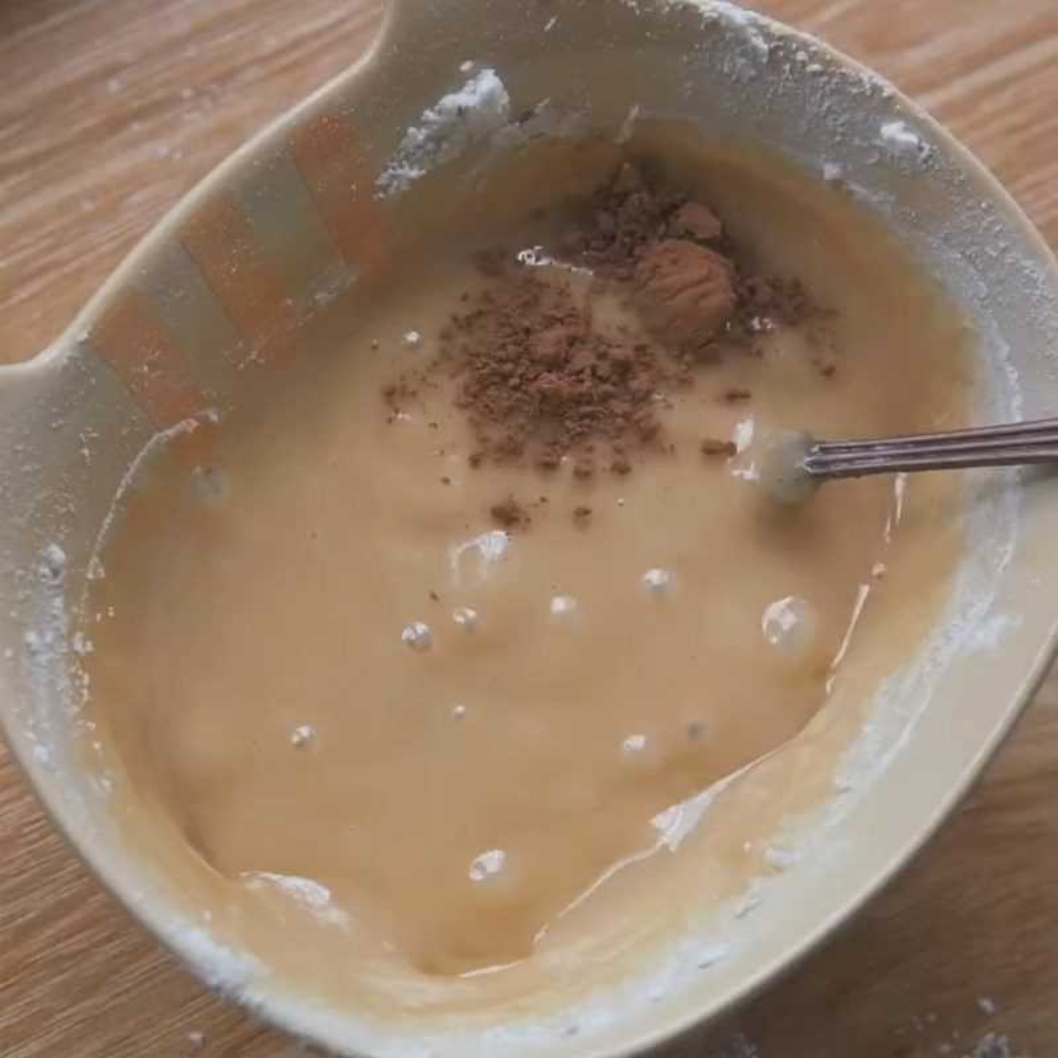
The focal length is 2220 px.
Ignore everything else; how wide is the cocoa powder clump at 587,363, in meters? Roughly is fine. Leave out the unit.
0.04
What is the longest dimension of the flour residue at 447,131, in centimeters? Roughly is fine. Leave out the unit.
3
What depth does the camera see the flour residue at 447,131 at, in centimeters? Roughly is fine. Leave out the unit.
36
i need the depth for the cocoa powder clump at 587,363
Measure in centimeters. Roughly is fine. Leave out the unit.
38
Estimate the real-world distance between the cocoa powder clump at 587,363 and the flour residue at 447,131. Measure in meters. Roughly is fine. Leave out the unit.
0.05
